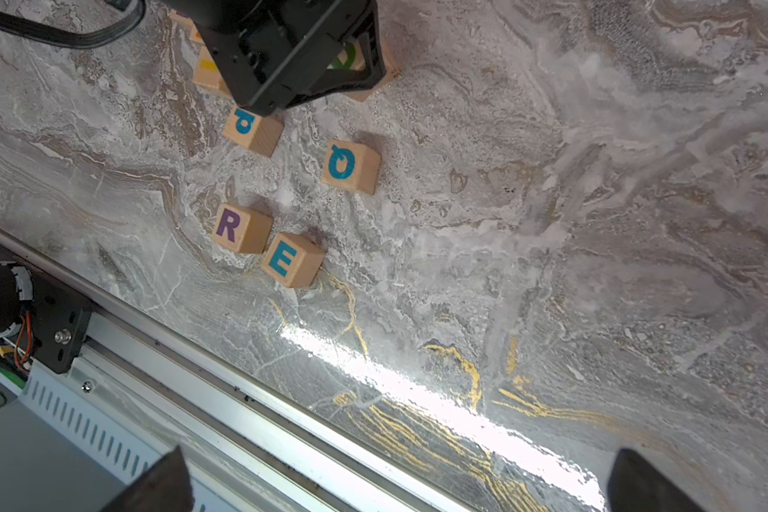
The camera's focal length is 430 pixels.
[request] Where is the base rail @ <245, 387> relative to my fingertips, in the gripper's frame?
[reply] left: 121 mm, down: 169 mm and forward: 192 mm
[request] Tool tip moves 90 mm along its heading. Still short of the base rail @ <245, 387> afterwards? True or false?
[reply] true
